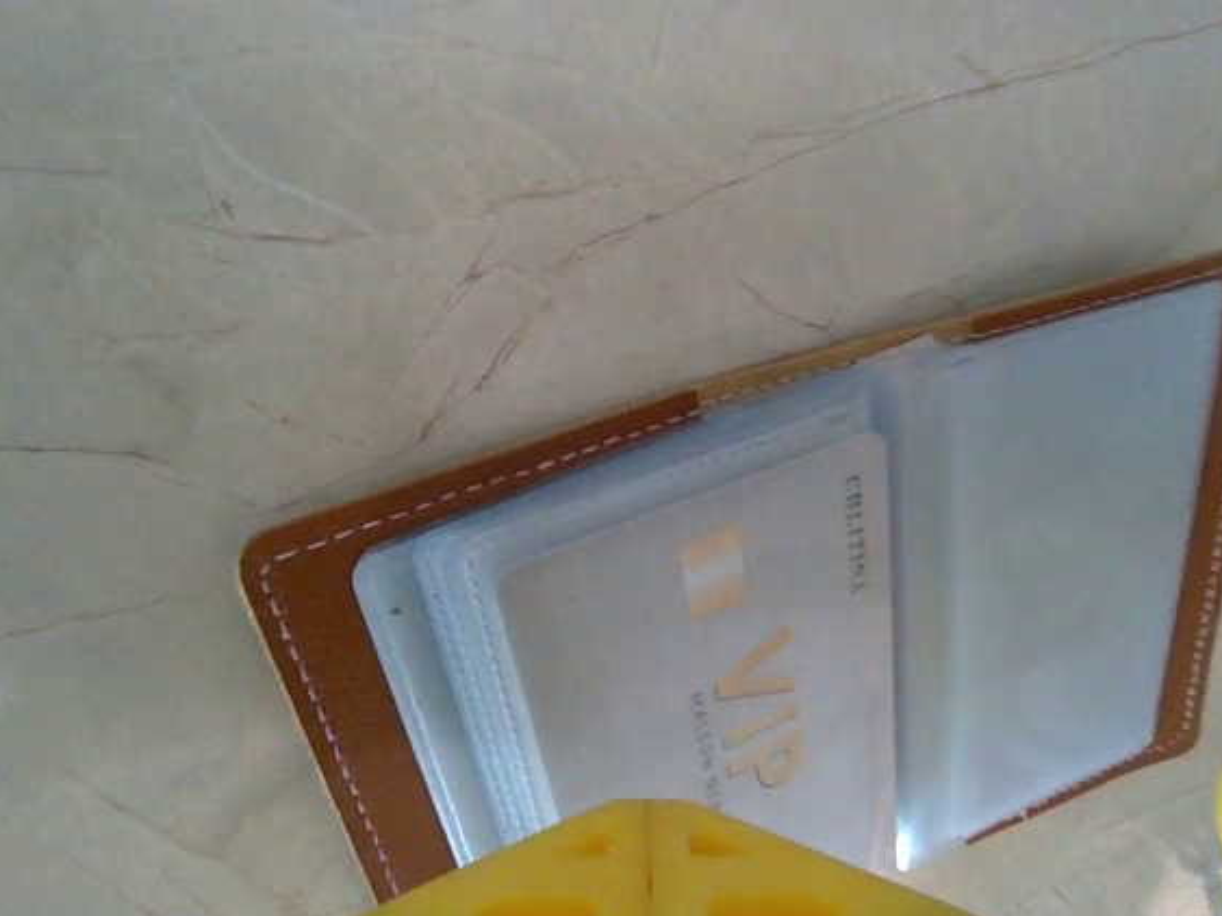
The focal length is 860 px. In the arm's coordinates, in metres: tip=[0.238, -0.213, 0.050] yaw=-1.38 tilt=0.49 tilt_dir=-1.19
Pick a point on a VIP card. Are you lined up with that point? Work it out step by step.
VIP card: at (710, 652)
Going straight down, the gripper lands at: (578, 750)
Offset right in the picture: about 0.018 m
Offset up in the picture: about 0.010 m
Picture right, in the arm's axes = (cos(yaw), sin(yaw)) = (cos(-1.38), sin(-1.38)) = (0.190, -0.982)
Picture up, in the arm's axes = (-sin(yaw), cos(yaw)) = (0.982, 0.190)
Move = offset right * picture right + offset up * picture up = 0.018 * (0.190, -0.982) + 0.010 * (0.982, 0.190) = (0.013, -0.016) m
Target = tip + move = (0.238, -0.213) + (0.013, -0.016) = (0.251, -0.229) m
Length of the move = sqrt(0.013^2 + (-0.016)^2) = 0.021 m
Lined up (within 0.02 m)? 0.021 >= 0.02, so no
